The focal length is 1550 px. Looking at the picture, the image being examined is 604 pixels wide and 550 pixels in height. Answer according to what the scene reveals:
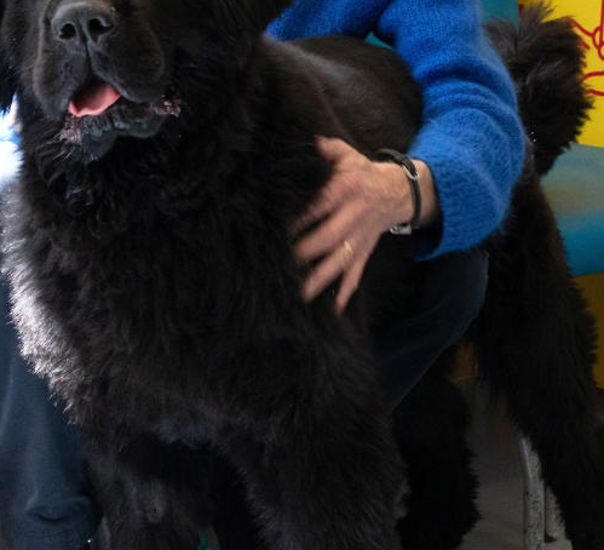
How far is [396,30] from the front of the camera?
6.68 feet

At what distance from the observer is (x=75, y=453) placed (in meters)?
1.89

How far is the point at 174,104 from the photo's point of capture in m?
1.48

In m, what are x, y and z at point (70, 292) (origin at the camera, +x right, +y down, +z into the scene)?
(-0.24, 0.02, 1.60)

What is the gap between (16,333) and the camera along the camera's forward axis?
1810mm

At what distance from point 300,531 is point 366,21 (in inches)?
29.3

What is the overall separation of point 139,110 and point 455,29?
2.19ft

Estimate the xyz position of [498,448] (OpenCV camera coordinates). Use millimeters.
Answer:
(380, 335, 3041)

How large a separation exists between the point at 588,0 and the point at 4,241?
5.92 feet

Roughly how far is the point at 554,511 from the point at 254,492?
100 cm

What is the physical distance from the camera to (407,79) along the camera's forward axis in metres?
2.00

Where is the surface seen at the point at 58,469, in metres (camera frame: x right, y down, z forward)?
(-0.29, 0.23, 1.89)

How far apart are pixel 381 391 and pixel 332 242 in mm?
241

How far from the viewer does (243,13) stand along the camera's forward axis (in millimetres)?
1492

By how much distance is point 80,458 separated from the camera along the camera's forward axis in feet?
6.23

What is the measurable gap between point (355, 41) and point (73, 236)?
59 cm

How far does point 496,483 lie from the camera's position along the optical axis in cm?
285

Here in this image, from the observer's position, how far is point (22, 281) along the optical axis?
165cm
